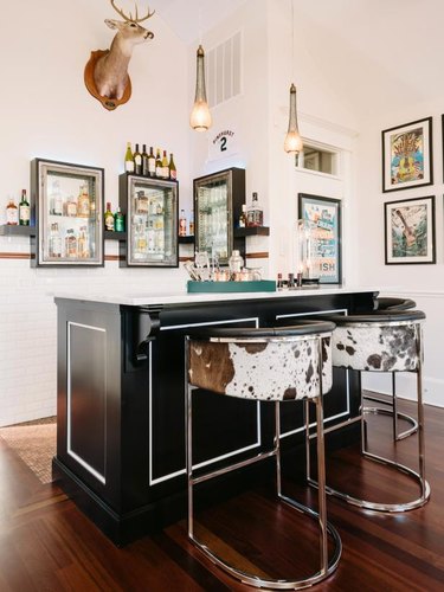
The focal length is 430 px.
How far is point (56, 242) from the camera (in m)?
3.785
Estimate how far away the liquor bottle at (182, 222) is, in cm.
473.8
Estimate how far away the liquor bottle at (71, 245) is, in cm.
388.9
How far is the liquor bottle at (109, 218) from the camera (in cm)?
414.5
